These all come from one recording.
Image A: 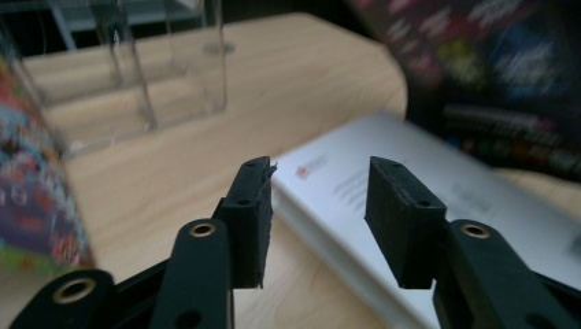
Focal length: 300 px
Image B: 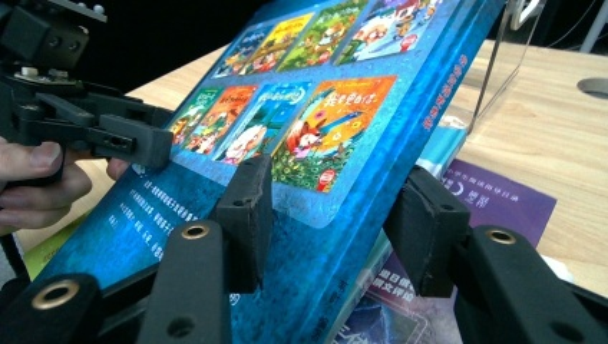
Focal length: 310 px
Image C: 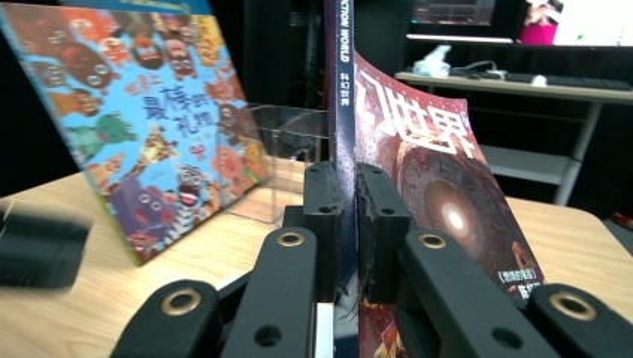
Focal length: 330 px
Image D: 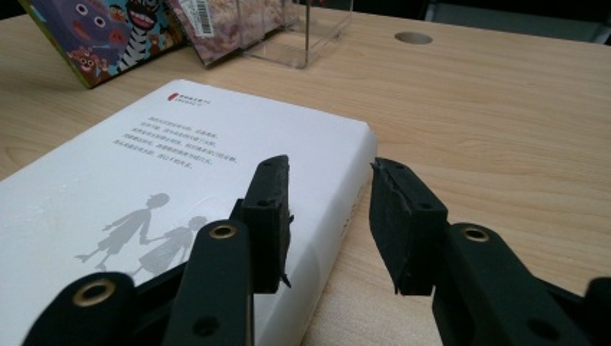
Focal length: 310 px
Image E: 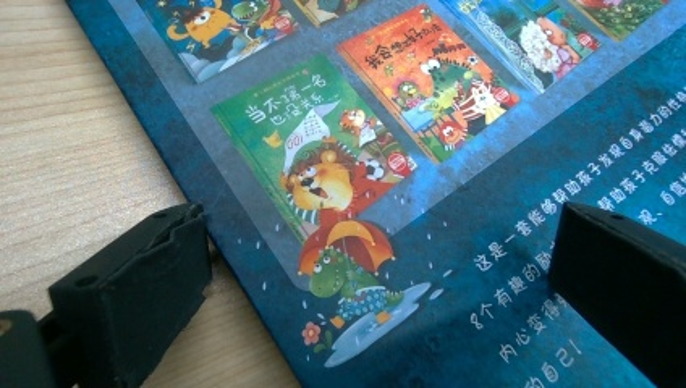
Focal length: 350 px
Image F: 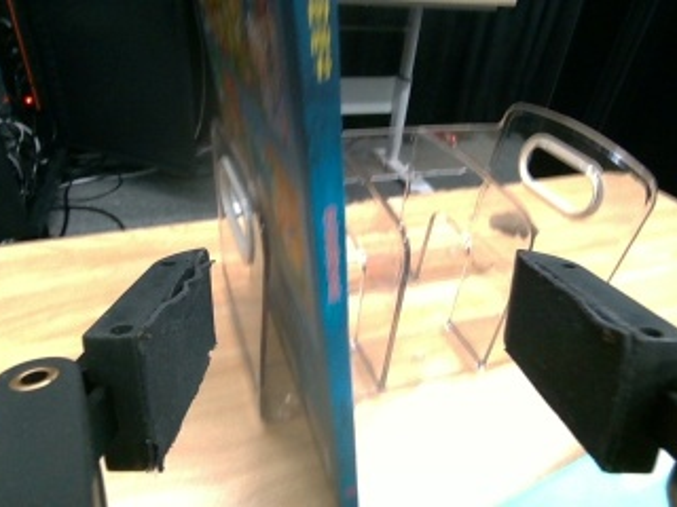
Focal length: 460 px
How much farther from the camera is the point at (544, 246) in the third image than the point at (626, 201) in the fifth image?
30.0 centimetres
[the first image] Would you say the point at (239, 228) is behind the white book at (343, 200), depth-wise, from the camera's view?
nope
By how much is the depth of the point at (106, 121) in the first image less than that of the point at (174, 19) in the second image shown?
83.2 centimetres
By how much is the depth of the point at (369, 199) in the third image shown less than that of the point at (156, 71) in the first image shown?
30.5 centimetres
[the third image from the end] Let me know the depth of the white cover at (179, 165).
~15.3 centimetres
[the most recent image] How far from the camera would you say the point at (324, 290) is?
~12.2 centimetres
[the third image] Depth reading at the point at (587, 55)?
~159.1 centimetres
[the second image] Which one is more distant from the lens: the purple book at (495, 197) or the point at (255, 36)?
the point at (255, 36)
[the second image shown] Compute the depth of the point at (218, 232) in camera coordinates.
~6.9 centimetres
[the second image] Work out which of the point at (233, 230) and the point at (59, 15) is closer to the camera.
the point at (233, 230)
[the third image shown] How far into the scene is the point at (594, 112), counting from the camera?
~148.3 centimetres
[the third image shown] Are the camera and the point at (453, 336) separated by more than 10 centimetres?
nope
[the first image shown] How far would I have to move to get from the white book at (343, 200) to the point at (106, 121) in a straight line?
~25.3 centimetres
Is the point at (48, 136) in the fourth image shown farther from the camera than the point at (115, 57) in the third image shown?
nope
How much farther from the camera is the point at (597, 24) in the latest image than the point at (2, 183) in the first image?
113.5 centimetres
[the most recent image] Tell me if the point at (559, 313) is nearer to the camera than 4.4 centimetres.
nope
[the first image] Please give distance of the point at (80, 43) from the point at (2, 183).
~200.4 centimetres
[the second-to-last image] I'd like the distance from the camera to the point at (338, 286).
~8.3 centimetres
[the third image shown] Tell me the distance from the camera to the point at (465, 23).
~161.1 centimetres
